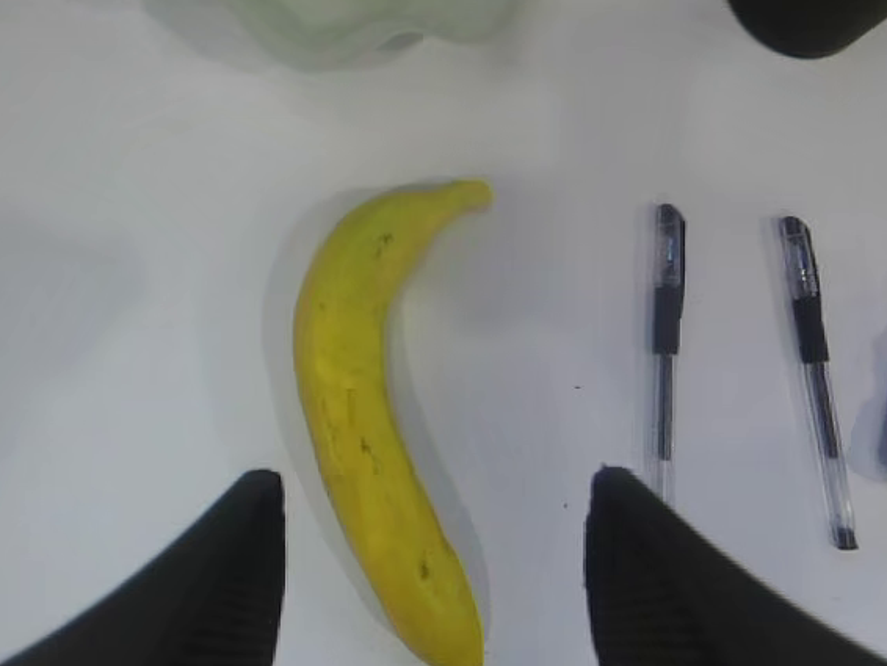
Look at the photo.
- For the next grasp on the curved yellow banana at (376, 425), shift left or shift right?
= left
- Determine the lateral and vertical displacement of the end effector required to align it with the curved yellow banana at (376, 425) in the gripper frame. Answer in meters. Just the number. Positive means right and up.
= (-0.019, -0.063)
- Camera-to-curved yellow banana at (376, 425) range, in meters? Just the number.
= 0.280
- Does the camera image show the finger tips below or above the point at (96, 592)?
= above
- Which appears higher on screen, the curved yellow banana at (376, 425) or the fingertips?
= the curved yellow banana at (376, 425)
